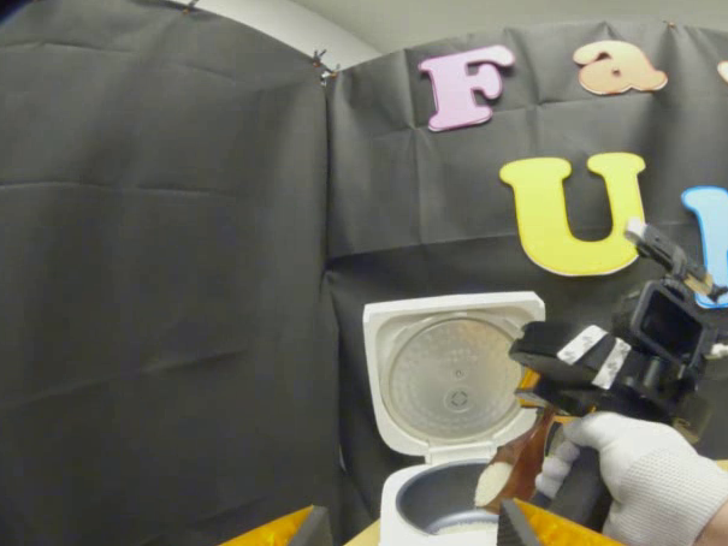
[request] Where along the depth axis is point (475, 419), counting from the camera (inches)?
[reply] 20.7
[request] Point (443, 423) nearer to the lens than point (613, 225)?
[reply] Yep.
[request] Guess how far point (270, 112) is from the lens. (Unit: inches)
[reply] 40.4
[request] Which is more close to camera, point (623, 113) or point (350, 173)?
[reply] point (623, 113)
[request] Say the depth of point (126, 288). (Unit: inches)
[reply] 26.1
